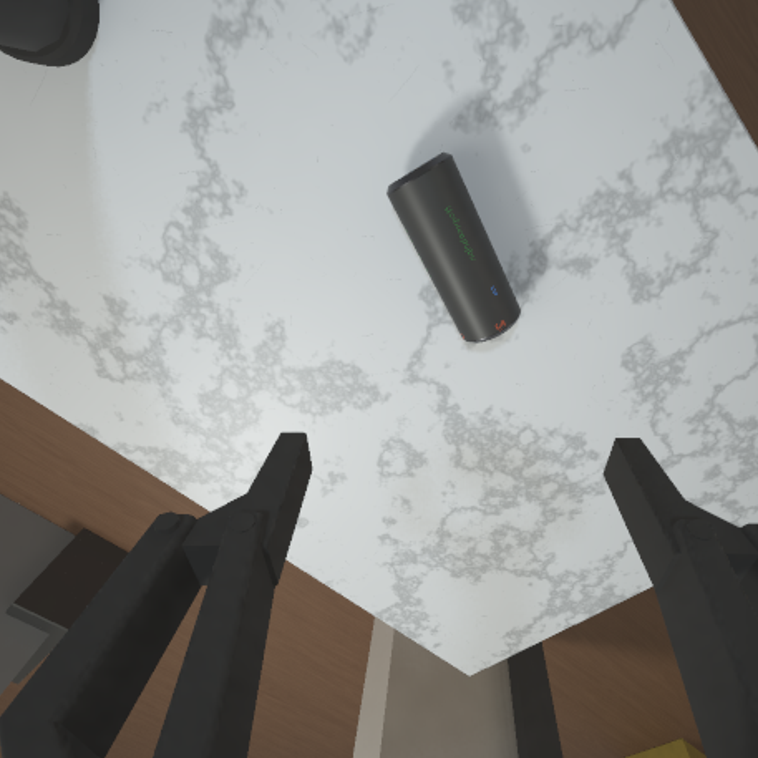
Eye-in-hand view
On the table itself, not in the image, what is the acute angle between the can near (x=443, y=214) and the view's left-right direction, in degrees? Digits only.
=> 59
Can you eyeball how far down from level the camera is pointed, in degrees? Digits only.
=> 62
